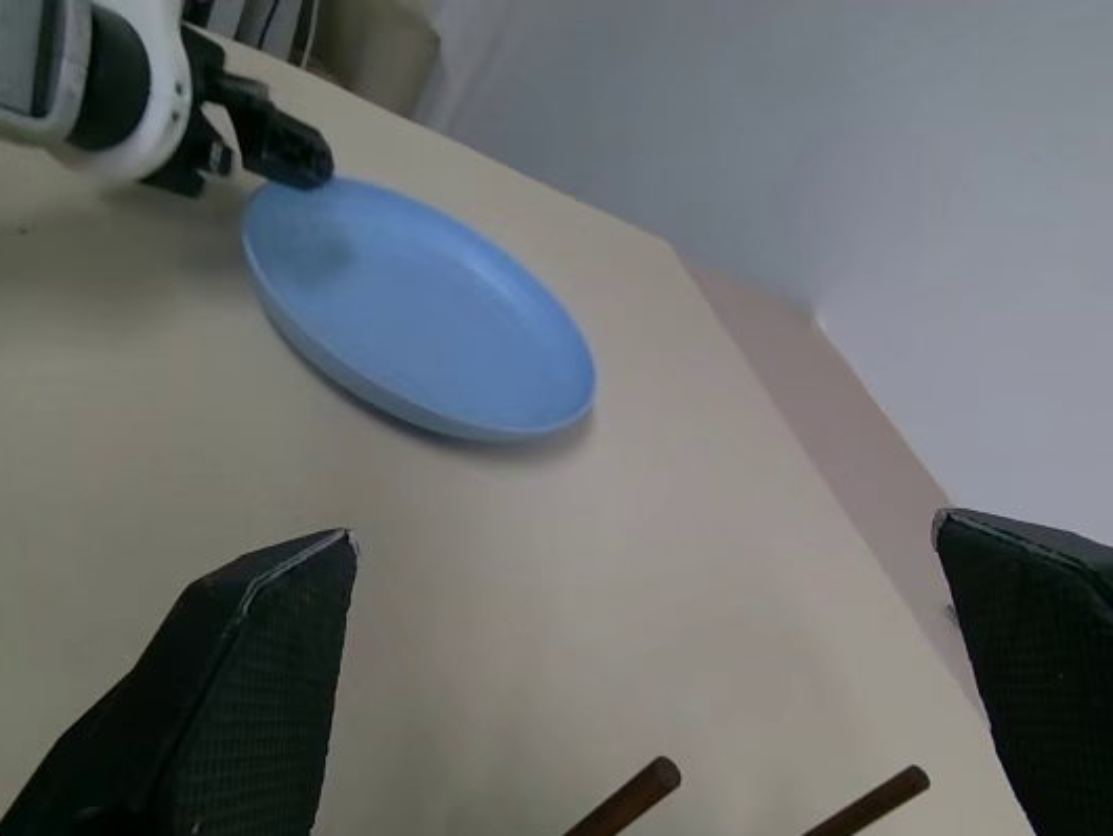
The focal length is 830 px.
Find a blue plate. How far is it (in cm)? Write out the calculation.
Location: (400, 303)
Opposite edges: (244, 227), (592, 401)
Apparent size = √((592 - 244)² + (401 - 227)²) = 389 px
True size ≈ 18.5 cm
Depth = focal length × true size / apparent size = 830 × 18.5 / 389 = 39.5 cm
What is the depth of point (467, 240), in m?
0.492
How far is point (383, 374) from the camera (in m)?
0.373
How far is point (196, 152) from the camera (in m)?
0.324
